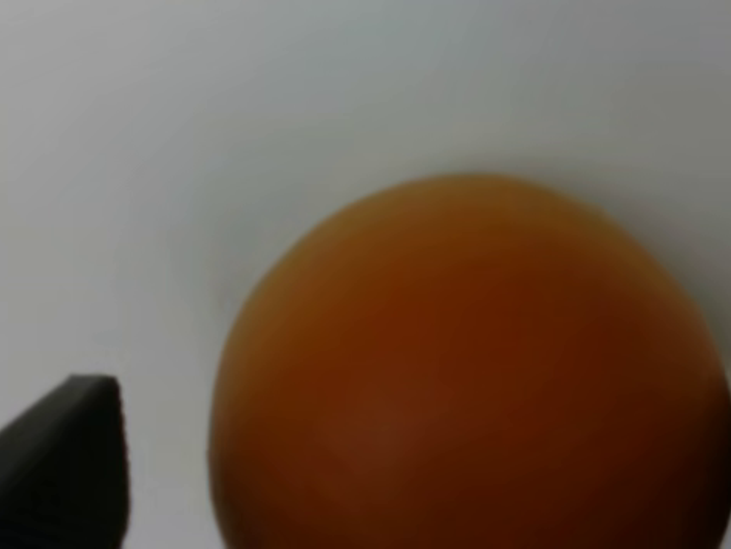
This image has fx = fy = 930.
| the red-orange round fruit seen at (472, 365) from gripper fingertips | 2.2 cm |
